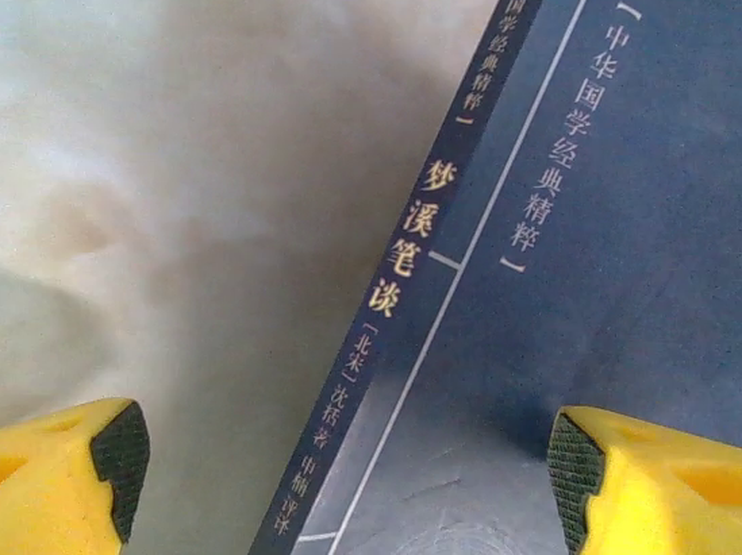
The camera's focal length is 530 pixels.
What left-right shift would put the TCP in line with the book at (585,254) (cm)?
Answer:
4.1 cm to the right
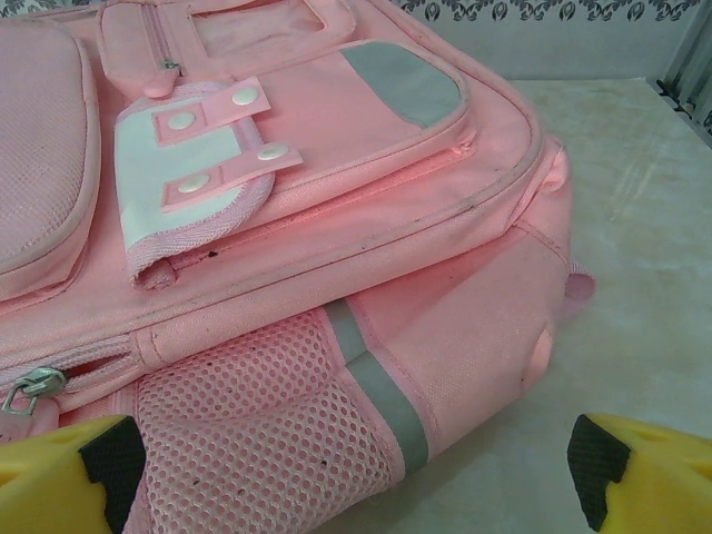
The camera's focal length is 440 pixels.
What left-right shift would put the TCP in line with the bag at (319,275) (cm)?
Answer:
1.3 cm to the left
